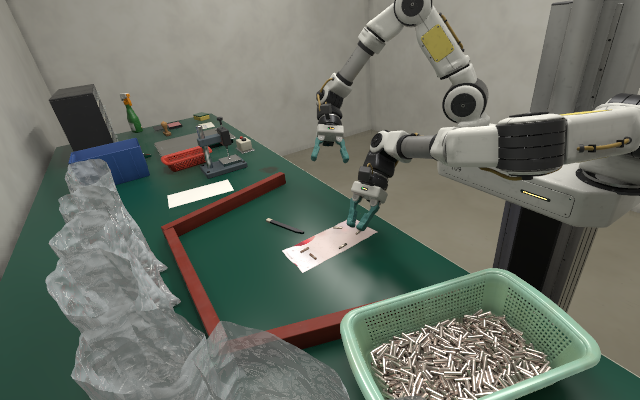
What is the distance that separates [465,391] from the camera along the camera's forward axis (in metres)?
0.444

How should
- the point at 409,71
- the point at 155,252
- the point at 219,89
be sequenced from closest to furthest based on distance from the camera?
the point at 155,252 < the point at 219,89 < the point at 409,71

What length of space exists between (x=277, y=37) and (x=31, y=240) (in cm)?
266.5

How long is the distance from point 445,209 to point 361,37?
168.1 cm

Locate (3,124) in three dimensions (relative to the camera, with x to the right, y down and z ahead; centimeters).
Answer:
(-121.3, -28.9, 125.8)

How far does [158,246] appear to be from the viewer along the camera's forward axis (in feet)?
2.827

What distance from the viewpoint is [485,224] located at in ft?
6.821

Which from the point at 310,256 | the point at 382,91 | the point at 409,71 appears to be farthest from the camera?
the point at 382,91

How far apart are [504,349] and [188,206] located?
911mm

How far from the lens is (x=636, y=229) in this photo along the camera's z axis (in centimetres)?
189.3

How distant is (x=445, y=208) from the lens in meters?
2.289

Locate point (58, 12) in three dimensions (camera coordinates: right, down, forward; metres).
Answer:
(-1.764, -1.265, 2.213)

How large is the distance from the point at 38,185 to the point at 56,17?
5.102 ft

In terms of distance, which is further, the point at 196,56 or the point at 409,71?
the point at 409,71

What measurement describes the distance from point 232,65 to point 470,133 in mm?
2808

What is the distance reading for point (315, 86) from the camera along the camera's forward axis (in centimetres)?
341.0

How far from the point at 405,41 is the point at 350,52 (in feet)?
1.984

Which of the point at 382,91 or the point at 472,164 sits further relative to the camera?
the point at 382,91

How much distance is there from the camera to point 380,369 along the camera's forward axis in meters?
0.492

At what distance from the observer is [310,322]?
0.548 metres

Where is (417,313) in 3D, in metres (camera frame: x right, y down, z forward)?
(0.160, 0.186, 0.537)

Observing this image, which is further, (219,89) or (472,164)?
(219,89)

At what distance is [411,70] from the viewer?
10.442 feet
